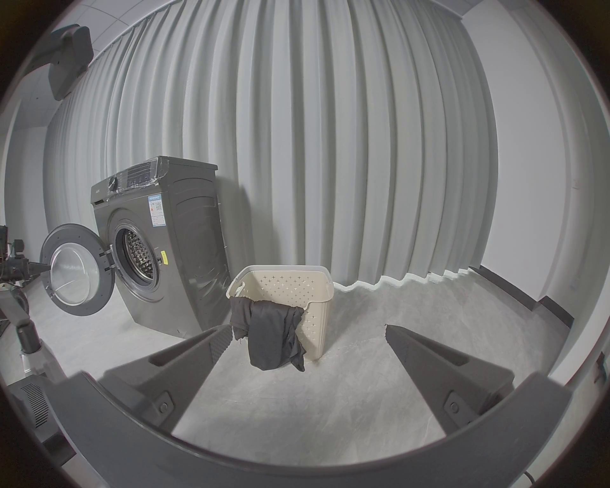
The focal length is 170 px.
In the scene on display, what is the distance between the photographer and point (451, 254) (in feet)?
3.758

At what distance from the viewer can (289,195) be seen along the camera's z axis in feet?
3.155

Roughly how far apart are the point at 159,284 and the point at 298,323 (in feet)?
2.017

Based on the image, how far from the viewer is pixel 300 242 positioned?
108.4 centimetres

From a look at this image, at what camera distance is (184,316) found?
602 millimetres

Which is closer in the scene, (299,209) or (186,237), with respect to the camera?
(186,237)

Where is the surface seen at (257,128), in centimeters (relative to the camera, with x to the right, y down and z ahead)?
(-28.0, -68.0, 83.6)

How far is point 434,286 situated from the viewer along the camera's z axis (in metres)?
1.107

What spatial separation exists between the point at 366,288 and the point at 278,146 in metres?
1.126

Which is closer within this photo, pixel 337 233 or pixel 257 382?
pixel 257 382

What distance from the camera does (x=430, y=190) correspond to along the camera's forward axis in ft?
3.166

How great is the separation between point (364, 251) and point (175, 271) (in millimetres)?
1091

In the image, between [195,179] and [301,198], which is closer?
[195,179]

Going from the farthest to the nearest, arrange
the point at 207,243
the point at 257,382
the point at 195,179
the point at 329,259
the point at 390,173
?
the point at 329,259 > the point at 390,173 > the point at 207,243 > the point at 195,179 > the point at 257,382

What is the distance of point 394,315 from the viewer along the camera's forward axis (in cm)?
86.8

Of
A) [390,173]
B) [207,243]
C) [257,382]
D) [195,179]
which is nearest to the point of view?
[257,382]

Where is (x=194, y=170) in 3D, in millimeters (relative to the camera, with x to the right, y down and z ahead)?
(-476, -312, 592)

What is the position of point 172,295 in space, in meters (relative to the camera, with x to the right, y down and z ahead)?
(-0.565, 0.224, 0.565)

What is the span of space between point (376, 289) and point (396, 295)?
0.155 m

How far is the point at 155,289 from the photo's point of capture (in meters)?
0.563

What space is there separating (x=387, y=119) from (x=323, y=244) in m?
0.894

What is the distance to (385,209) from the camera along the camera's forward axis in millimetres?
981

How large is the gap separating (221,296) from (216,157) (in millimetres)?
820
